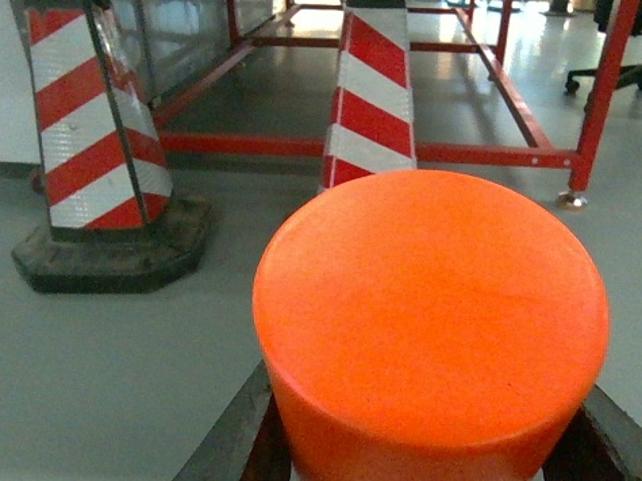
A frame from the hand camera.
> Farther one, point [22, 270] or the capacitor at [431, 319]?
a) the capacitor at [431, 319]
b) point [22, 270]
b)
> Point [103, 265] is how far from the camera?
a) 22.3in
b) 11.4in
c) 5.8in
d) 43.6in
d)
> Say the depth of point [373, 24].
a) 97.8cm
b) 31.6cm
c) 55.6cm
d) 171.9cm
a)
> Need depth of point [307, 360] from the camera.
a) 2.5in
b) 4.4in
a)
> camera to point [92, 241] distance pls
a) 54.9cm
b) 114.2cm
b)
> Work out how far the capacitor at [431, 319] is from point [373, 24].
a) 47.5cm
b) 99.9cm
b)
